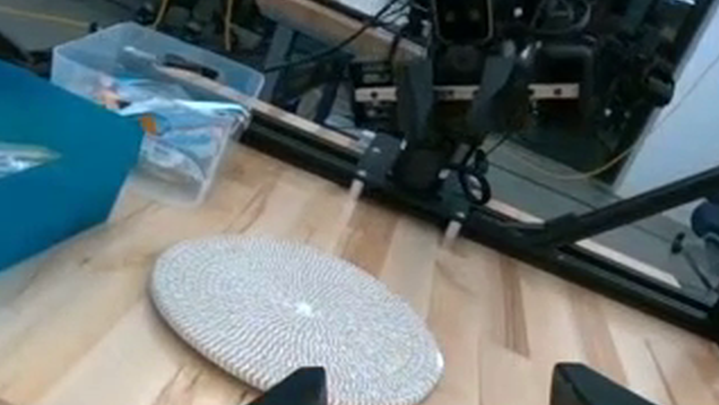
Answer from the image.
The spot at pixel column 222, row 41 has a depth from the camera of 139.3 inches.
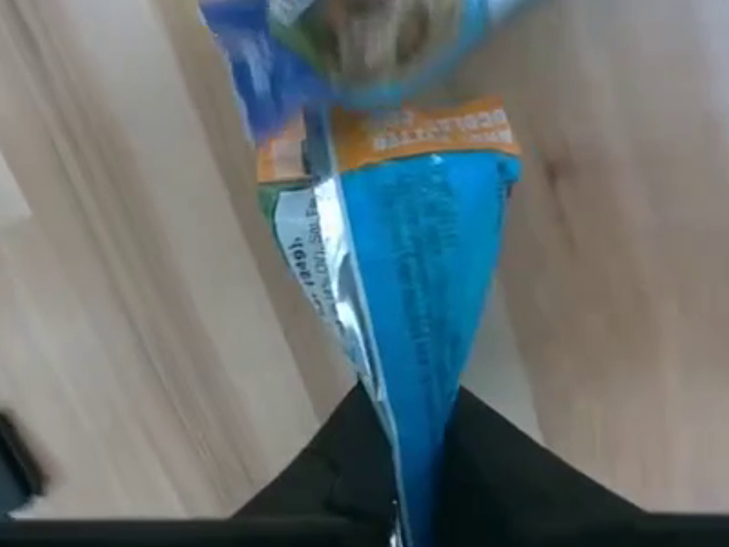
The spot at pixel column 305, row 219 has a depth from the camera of 3.1 inches.
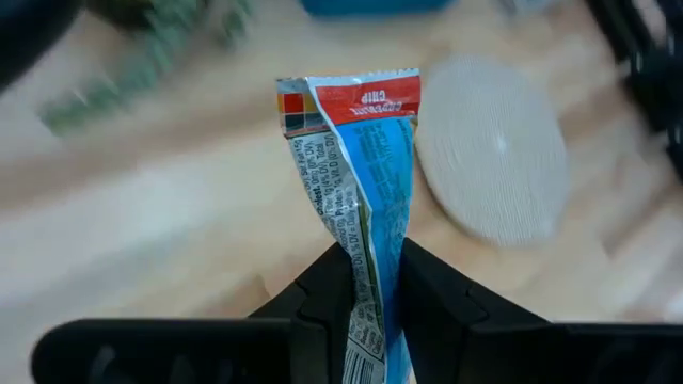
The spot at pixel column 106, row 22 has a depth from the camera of 9.3 inches.
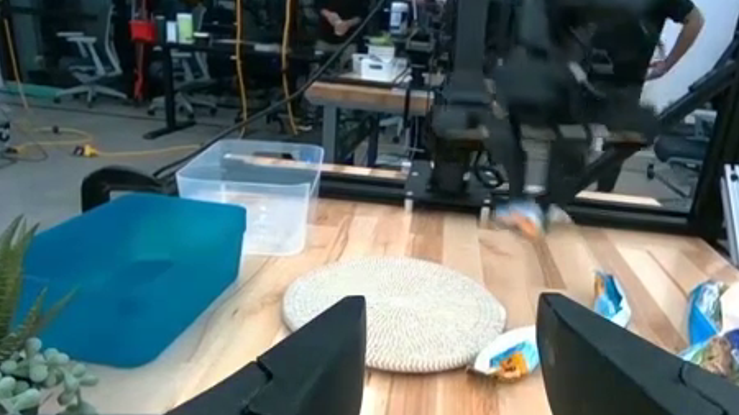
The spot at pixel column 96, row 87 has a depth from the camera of 169.4 inches.
